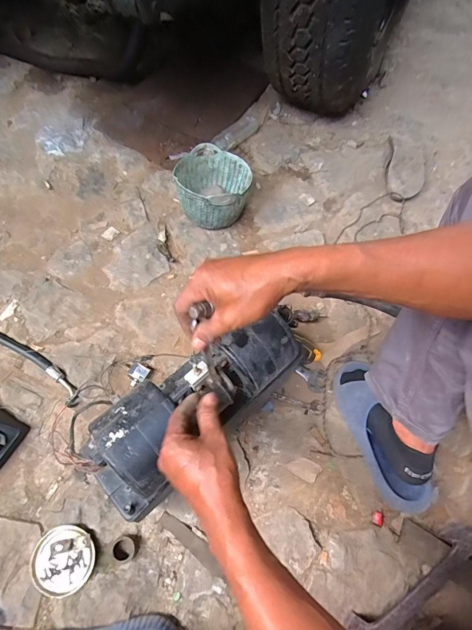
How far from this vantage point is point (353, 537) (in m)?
0.670

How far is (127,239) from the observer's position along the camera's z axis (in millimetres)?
933

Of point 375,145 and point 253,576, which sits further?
point 375,145

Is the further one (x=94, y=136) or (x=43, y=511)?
(x=94, y=136)

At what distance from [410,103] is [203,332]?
119.4 centimetres

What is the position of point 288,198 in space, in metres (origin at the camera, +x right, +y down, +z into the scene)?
(0.148, -0.328, 1.021)

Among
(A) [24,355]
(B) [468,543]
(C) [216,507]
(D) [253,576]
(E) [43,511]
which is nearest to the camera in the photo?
(D) [253,576]

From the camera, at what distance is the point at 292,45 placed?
799 mm

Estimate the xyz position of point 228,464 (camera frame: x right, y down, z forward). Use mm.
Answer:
(-8, 150, 362)

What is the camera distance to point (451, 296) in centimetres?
32.8

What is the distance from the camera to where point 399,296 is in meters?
0.341

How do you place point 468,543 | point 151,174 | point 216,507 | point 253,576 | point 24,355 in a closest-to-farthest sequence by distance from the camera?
1. point 253,576
2. point 216,507
3. point 468,543
4. point 24,355
5. point 151,174

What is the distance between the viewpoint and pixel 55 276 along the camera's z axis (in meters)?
0.889

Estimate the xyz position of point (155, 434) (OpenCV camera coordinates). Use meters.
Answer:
(-0.103, 0.153, 0.463)

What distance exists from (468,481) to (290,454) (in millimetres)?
351

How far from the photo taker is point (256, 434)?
75.1 cm

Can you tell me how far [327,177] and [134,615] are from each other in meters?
1.087

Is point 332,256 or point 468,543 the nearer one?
point 332,256

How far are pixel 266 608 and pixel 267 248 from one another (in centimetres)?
81.1

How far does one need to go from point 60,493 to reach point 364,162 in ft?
3.656

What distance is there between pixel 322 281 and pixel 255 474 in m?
0.517

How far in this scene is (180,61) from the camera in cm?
115.6

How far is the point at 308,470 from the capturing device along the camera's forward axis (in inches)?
28.35
